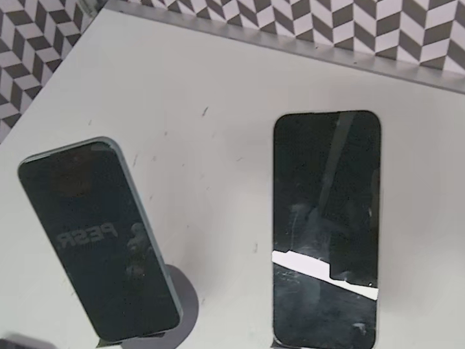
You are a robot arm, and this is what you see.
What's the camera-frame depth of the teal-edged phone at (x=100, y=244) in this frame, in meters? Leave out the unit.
0.303
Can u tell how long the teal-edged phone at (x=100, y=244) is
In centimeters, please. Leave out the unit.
14.3
